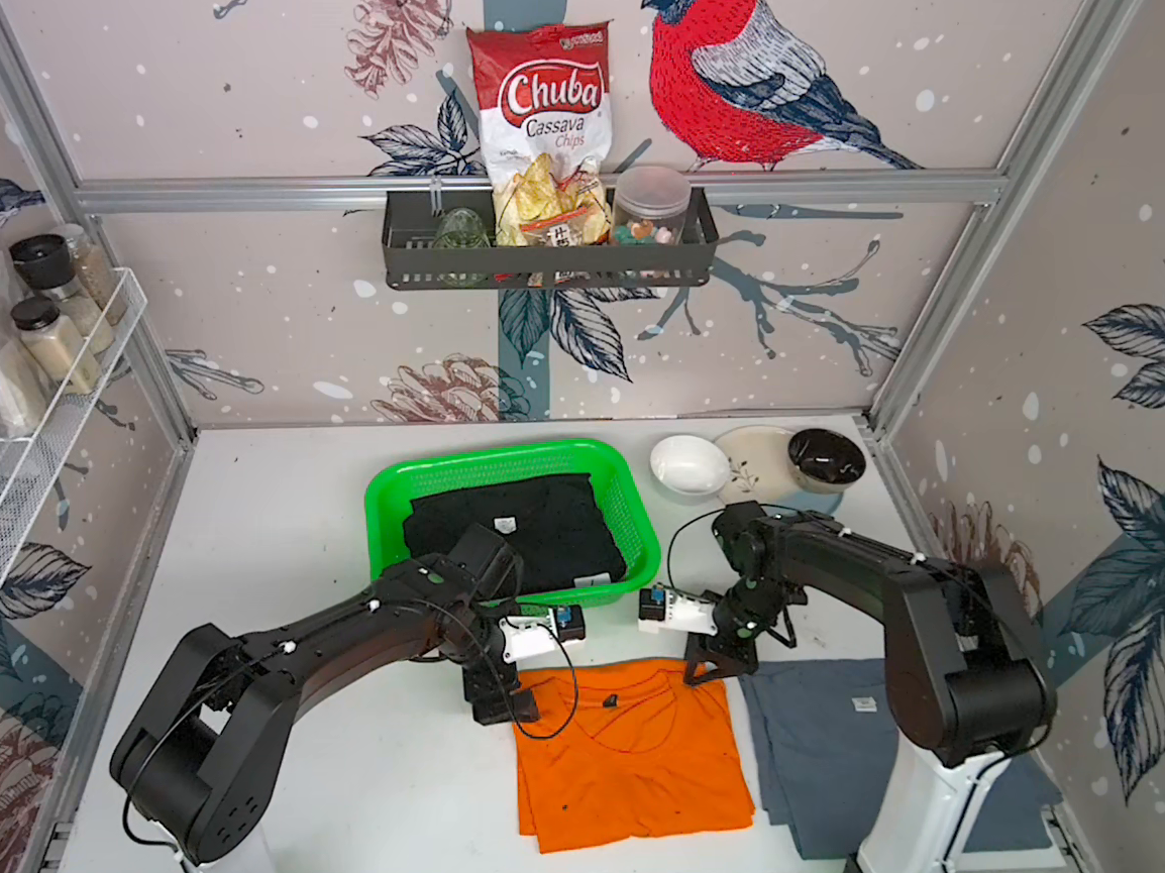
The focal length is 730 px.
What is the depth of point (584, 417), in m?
1.276
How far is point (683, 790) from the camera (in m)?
0.837
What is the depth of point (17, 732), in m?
0.860
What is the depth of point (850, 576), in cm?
63.6
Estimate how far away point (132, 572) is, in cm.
111.3
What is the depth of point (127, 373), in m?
1.123
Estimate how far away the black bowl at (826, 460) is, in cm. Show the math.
True size: about 12.3 cm
Endpoints: (786, 460), (866, 460)
Apparent size = 866 - 786 = 80 px
Depth = focal length * true size / apparent size = 730 * 12.3 / 80 = 112.2 cm
